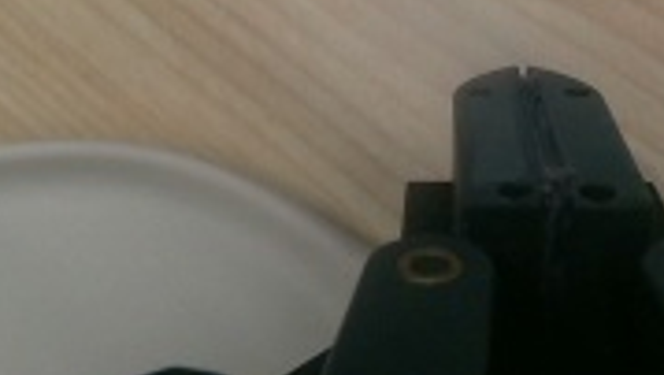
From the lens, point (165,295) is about 0.119 m away.
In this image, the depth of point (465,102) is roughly 0.094 m.
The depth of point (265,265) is 0.118 m.
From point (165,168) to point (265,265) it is 0.022 m.
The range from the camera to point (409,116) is 0.123 m.
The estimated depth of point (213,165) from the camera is 0.124 m.
